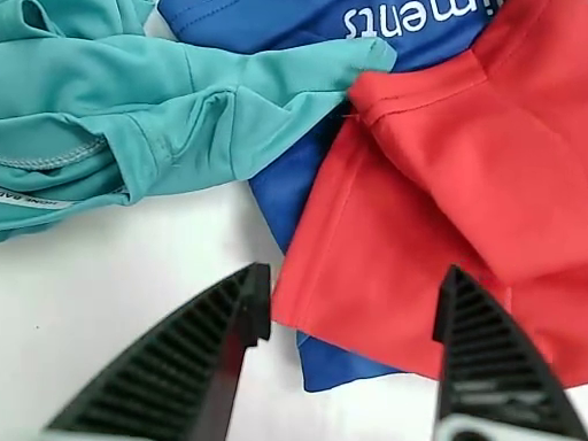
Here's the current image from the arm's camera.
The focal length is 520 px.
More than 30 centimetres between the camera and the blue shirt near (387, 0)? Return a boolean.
false
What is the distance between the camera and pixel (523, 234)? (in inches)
Seen from the camera, pixel (523, 234) lies at a depth of 8.6 inches.
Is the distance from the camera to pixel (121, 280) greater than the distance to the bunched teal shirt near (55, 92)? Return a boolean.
true
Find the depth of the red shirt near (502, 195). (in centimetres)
The depth of the red shirt near (502, 195) is 21.9 centimetres.
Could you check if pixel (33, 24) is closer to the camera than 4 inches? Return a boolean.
false
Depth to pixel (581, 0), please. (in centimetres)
The depth of pixel (581, 0) is 21.4 centimetres.
